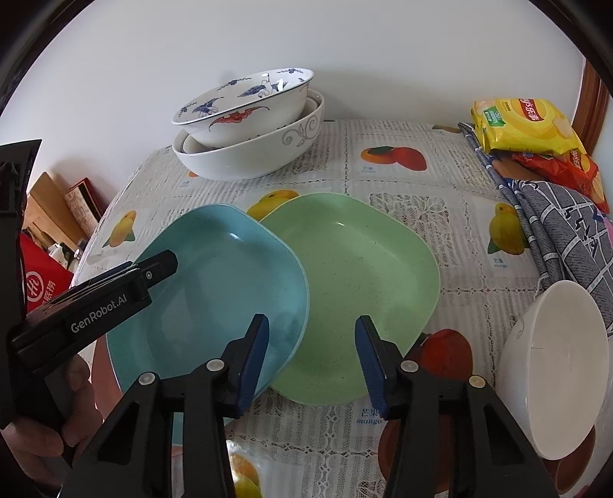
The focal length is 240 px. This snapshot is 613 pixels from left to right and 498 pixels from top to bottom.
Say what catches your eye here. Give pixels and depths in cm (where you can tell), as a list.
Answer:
- crane-painted bowl [245,104]
- small white bowl [556,368]
- big white bowl [245,157]: 20.9 cm
- checked cloth [567,226]
- table [441,215]: 20.5 cm
- green plate [364,276]: 18.2 cm

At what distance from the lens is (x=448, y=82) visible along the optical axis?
0.255m

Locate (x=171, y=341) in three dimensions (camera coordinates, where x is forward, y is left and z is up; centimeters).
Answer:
(14.2, 10.1, -5.8)

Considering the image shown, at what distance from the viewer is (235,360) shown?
78 mm

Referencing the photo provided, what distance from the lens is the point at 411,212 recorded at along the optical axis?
8.30 inches

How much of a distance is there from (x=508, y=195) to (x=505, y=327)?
0.166 metres

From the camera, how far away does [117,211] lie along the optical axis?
295 millimetres

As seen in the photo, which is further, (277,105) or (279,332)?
(277,105)

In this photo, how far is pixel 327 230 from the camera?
20.5 centimetres

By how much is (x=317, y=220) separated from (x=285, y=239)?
0.106ft

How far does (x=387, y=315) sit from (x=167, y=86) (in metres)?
0.498

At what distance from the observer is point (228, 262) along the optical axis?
15.9 cm

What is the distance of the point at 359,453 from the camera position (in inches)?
4.50

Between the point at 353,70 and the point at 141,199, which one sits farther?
the point at 141,199

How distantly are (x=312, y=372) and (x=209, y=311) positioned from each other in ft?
0.265

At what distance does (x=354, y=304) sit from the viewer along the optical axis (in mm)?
171

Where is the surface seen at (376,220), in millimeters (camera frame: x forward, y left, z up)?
(182, -52, 32)
